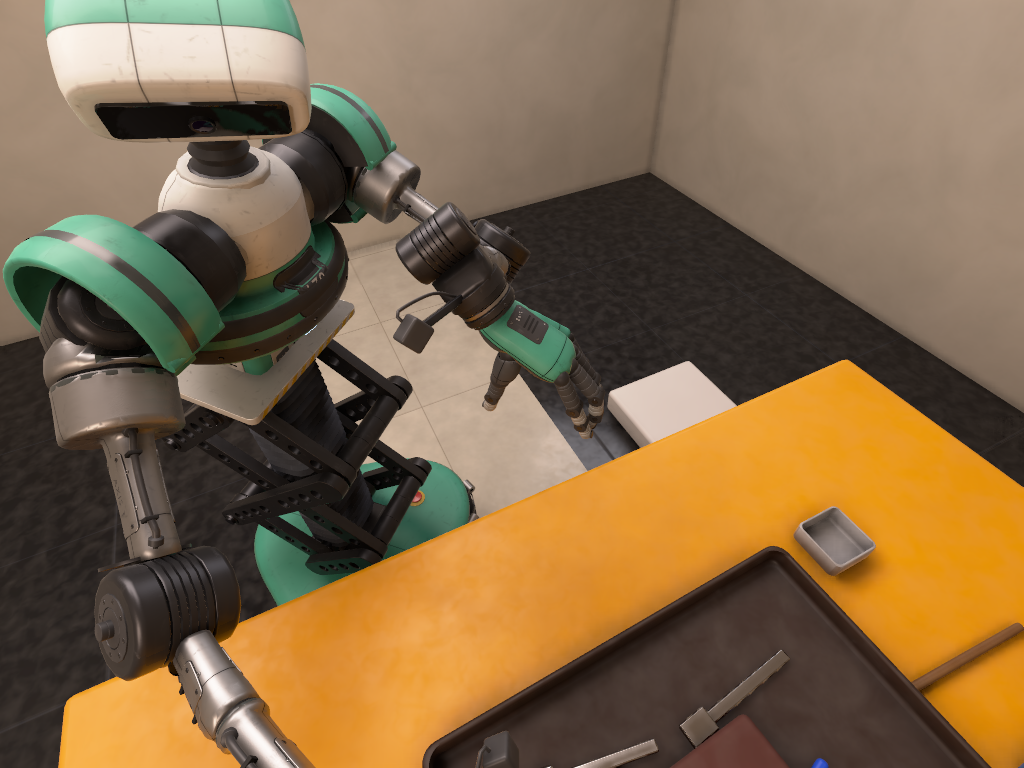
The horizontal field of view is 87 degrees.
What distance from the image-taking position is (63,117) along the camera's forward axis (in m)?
1.93

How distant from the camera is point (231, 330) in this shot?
0.67 metres

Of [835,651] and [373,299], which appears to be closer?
[835,651]

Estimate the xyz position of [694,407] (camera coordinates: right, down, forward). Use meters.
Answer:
(0.610, 0.079, 1.806)

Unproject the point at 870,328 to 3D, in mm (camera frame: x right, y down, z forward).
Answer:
(1448, -224, 2184)

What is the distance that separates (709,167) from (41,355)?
3.19m

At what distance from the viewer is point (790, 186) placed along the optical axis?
2.39m

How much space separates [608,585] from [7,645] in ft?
5.54

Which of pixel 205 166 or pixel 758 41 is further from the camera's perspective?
pixel 758 41

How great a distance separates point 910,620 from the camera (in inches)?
26.26

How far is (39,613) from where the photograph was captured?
4.890 ft

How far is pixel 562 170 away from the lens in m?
2.97

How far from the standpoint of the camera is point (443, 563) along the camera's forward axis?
742mm

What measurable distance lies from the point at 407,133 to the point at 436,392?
128.3cm

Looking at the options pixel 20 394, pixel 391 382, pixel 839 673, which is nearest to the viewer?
pixel 839 673

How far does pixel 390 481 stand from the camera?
132.3 centimetres

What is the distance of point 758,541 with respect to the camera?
2.451 ft

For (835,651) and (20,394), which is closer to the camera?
(835,651)

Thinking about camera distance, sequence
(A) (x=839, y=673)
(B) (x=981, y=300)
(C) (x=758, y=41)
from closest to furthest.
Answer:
(A) (x=839, y=673), (B) (x=981, y=300), (C) (x=758, y=41)

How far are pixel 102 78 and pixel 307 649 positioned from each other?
24.98 inches

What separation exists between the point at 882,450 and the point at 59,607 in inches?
79.33

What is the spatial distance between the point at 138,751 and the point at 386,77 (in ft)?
7.90

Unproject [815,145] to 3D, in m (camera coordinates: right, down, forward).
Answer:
(1.245, -0.978, 2.218)
